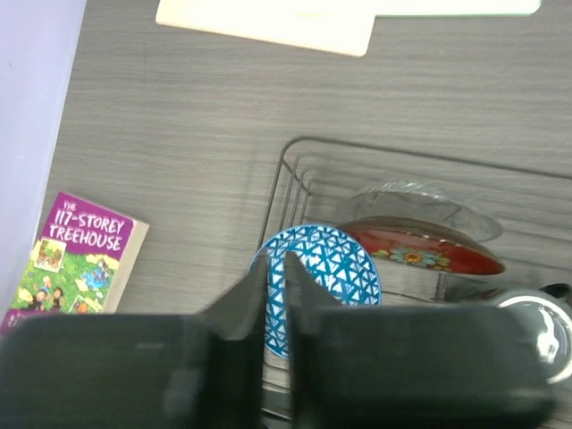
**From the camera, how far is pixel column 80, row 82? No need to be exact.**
51 cm, roughly.

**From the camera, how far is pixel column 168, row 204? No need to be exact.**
46 cm, roughly.

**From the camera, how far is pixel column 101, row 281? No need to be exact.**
43 cm, roughly.

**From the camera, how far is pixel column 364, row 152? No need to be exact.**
43 cm, roughly.

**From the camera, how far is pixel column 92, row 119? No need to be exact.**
50 cm, roughly.

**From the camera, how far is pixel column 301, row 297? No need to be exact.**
9 cm, roughly.

